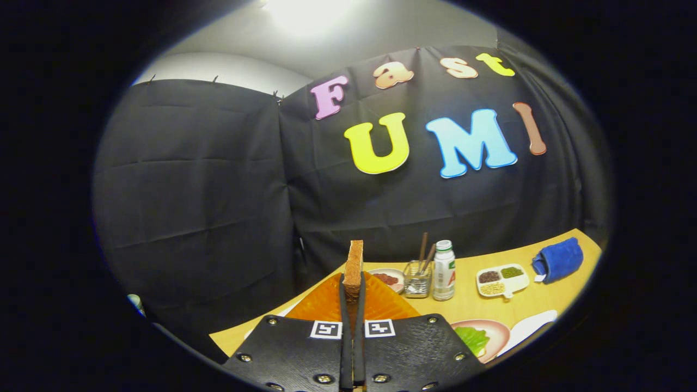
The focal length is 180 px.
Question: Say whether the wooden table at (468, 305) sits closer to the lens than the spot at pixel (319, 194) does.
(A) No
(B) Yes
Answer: B

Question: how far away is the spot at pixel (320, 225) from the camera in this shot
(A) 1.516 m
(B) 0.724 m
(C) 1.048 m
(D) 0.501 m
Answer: C

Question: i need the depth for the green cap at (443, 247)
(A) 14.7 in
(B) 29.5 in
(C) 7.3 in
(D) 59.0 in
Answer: A

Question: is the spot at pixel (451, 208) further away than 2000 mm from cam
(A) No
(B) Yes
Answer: A

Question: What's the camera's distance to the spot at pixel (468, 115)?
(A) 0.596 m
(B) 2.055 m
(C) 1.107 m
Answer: A

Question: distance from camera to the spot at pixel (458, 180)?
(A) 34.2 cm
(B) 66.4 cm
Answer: B

